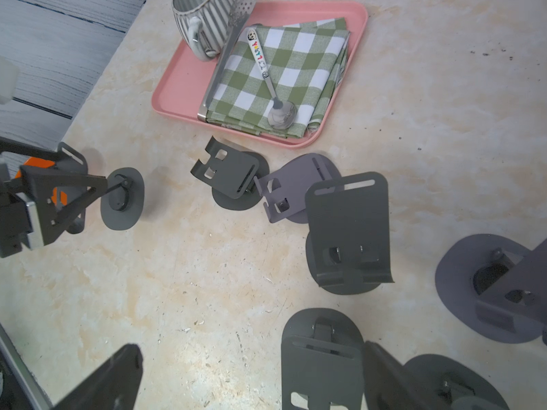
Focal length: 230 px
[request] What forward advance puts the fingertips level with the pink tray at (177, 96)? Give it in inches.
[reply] Around 15.1 in to go.
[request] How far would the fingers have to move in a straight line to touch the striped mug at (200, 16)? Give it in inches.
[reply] Something like 15.5 in.
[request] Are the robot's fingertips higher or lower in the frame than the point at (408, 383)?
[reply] The robot's fingertips are higher in the frame.
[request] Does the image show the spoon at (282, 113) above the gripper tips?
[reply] Yep.
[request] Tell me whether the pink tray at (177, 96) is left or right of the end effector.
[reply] I'm going with left.
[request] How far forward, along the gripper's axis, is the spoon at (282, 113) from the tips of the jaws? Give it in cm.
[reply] Something like 25.7 cm.
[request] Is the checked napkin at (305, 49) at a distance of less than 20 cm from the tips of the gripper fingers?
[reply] Nope.
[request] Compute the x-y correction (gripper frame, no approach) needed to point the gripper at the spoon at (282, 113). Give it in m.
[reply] Aligning the claw with the spoon at (282, 113) in the gripper's frame takes 0.037 m to the right and 0.068 m up.
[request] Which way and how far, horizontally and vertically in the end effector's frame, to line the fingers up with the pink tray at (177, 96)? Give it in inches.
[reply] Move the gripper 5.2 in to the left and 3.4 in up.
